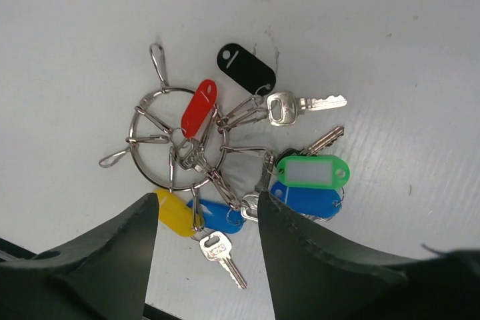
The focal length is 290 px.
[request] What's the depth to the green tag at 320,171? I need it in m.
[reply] about 0.200 meters
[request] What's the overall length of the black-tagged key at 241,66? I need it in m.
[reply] about 0.048 meters
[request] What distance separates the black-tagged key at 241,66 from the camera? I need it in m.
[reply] about 0.207 meters
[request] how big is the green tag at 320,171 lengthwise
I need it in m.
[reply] about 0.048 meters
